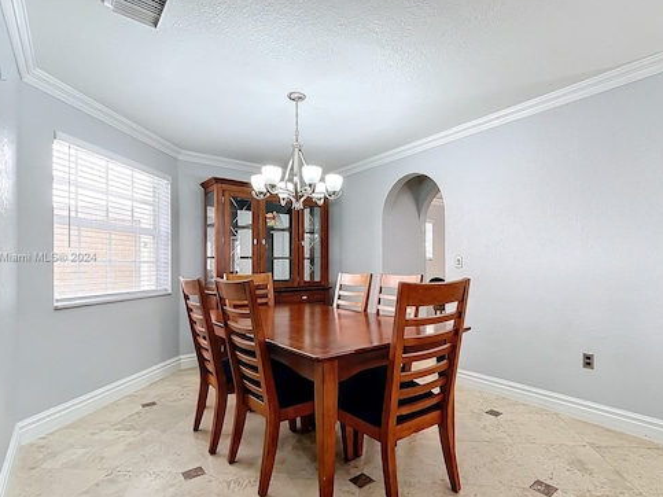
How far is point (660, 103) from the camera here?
2129 mm

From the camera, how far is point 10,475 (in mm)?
1974

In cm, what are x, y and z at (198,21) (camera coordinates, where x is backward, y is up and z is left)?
(-191, 112, 65)

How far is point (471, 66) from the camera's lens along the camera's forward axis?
226 cm

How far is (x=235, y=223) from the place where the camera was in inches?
162

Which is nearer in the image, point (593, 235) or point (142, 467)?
point (142, 467)

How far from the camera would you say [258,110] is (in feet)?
9.71

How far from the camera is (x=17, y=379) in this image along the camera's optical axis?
2.38 m

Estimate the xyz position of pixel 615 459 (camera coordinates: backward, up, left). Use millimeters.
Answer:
(-1918, -1191, -1608)

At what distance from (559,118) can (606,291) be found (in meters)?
1.30

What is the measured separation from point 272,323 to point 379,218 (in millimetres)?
2344

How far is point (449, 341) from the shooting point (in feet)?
5.39

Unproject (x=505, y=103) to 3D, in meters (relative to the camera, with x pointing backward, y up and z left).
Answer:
(-2.78, 1.12, -1.36)

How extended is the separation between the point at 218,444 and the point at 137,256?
79.6 inches

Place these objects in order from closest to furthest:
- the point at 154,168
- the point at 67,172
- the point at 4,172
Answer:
the point at 4,172, the point at 67,172, the point at 154,168

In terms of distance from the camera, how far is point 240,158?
433 centimetres

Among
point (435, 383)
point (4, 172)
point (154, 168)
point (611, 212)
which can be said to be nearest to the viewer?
point (435, 383)

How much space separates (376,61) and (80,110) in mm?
2198

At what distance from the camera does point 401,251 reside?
4.35 meters

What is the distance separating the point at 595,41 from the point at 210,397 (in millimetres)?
3635

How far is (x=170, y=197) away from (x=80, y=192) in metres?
1.02

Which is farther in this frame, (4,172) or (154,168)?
(154,168)
